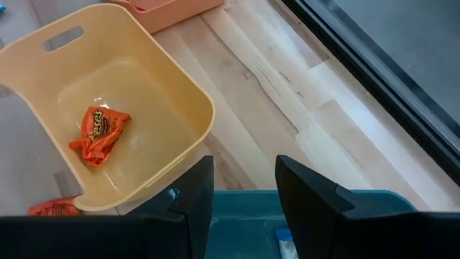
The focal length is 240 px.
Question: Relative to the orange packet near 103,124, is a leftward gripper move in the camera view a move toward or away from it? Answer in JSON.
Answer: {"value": "toward"}

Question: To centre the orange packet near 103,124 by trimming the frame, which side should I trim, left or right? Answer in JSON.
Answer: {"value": "right"}

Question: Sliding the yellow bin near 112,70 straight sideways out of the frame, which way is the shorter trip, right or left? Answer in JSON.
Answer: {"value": "left"}

